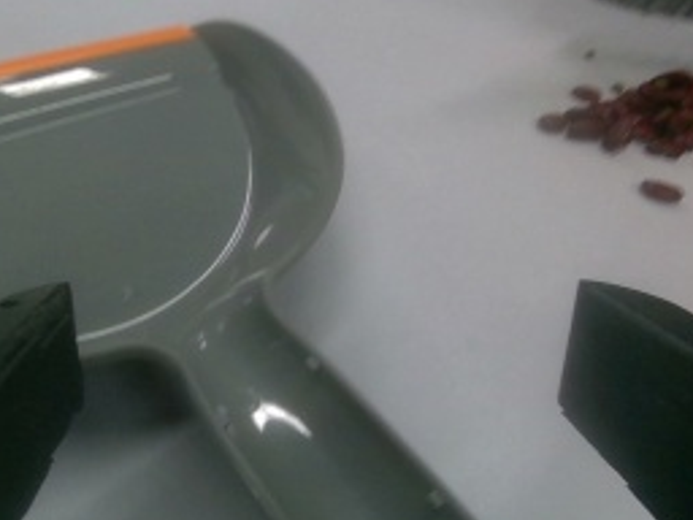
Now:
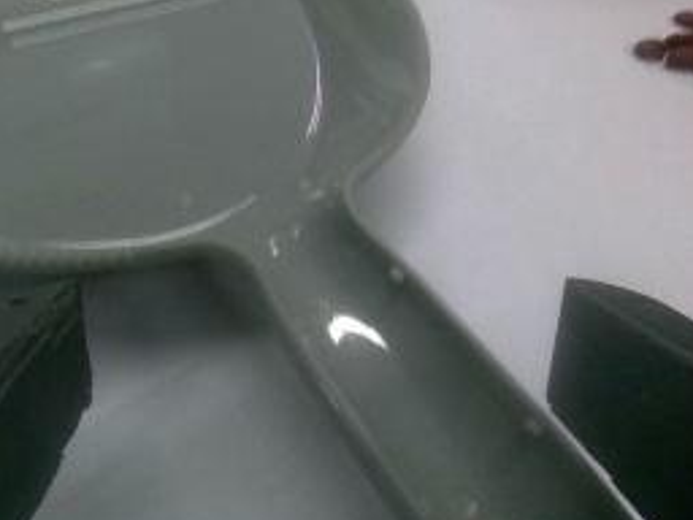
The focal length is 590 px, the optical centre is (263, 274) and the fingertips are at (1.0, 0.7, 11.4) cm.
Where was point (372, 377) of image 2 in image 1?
[292, 461]
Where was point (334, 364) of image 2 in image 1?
[256, 451]
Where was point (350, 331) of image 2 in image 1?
[274, 417]
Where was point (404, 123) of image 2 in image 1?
[324, 211]
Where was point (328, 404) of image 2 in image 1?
[249, 491]
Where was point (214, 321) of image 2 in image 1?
[152, 418]
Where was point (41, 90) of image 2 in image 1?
[4, 189]
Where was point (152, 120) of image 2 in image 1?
[105, 214]
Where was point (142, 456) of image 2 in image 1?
out of view
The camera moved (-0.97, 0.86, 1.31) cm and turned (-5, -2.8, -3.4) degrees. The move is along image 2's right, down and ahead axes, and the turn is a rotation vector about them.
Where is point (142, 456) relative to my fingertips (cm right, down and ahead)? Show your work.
Match in image 1: out of view, so can't triangulate
Depth ~ 12.2 cm
Right of the camera = (x - centre x) * depth / focal length = (142 - 263) * 12.2 / 590 = -2.5 cm
Down from the camera = (y - centre y) * depth / focal length = (456 - 274) * 12.2 / 590 = 3.8 cm
Offset = (right, down, depth) - fingertips = (-2.5, 3.8, 12.2) - (1.0, 0.7, 11.4) = (-3.5, 3.1, 0.8) cm
Between the fingers? no
